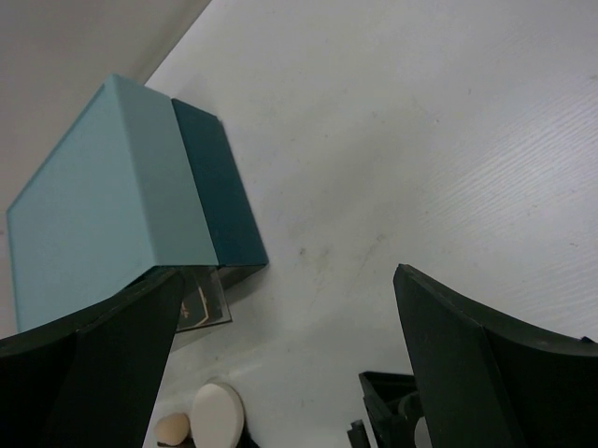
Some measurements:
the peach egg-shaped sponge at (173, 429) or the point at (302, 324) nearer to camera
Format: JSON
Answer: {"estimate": "point at (302, 324)"}
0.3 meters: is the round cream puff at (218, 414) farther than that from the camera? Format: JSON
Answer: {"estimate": true}
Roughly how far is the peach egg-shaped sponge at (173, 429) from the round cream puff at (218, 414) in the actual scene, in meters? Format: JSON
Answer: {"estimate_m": 0.085}
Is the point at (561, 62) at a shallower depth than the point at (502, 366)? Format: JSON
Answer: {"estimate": false}
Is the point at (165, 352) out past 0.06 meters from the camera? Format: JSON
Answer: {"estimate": true}
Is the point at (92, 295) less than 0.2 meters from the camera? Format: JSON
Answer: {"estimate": false}
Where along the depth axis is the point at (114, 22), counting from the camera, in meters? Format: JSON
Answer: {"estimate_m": 0.579}
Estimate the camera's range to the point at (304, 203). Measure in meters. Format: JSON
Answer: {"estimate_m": 0.436}
